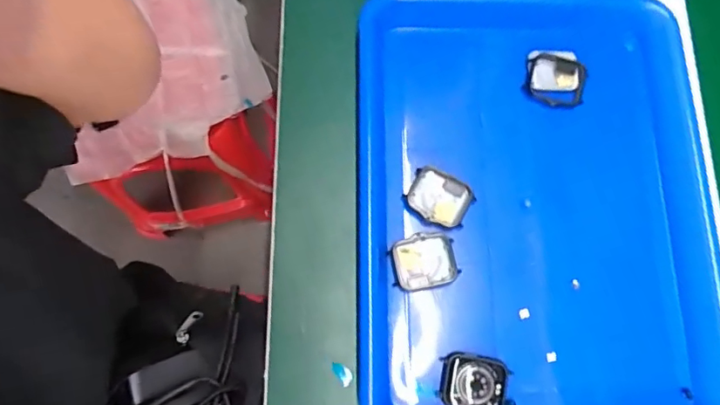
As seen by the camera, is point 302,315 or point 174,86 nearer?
point 302,315

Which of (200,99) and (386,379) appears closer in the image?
(386,379)

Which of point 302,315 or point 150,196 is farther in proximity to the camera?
point 150,196

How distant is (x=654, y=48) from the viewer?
0.380 m

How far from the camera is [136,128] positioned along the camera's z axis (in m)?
0.707

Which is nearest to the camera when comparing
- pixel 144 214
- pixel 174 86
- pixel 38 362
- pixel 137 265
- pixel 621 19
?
pixel 38 362

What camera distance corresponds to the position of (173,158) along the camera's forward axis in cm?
71.6

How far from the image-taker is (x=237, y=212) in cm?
97.9

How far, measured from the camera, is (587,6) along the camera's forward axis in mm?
386

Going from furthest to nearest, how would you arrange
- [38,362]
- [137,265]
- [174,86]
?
[174,86], [137,265], [38,362]

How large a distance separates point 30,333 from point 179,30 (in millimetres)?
558

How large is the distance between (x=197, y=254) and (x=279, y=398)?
0.757m

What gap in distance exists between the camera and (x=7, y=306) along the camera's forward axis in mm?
281

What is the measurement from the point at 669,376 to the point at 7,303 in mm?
426

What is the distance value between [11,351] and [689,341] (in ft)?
1.438

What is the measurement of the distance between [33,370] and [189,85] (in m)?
0.511

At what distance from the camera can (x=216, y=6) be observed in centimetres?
75.1

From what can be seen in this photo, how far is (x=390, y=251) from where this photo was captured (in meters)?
0.362

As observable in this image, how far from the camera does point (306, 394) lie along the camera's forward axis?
13.66 inches

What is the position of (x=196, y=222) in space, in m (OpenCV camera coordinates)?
(-0.319, 0.038, 0.978)

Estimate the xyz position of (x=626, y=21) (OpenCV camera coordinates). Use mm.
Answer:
(203, -138, 382)

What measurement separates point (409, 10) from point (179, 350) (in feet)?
1.141

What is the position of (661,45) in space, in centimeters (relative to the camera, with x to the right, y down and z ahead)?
(22.8, -11.8, 37.9)
